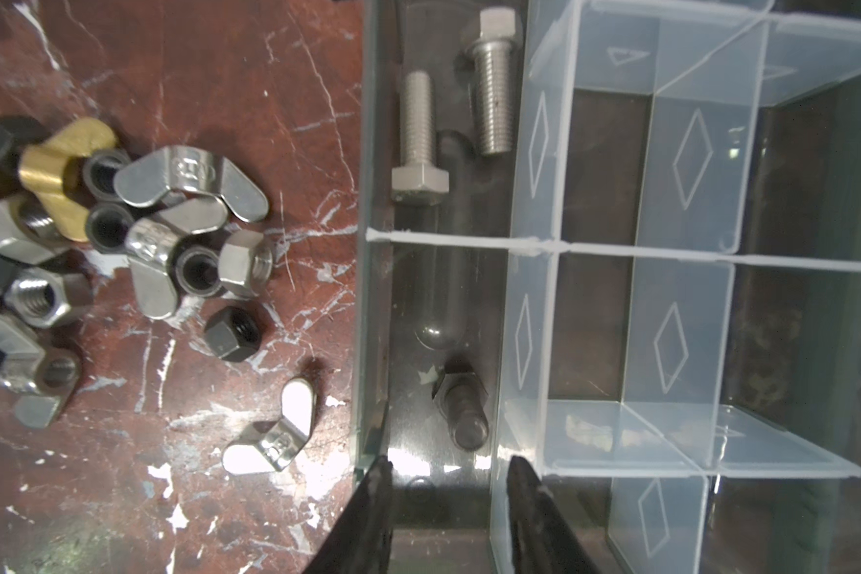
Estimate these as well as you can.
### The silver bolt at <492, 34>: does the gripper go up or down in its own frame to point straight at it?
Up

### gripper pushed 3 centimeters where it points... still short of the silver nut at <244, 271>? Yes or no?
Yes

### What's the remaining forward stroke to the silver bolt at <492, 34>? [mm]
Around 98 millimeters

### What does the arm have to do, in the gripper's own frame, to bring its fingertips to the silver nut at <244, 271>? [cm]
Left by 8.5 centimeters, then up by 3.1 centimeters, then forward by 5.9 centimeters

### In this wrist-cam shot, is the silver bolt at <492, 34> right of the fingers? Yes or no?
Yes

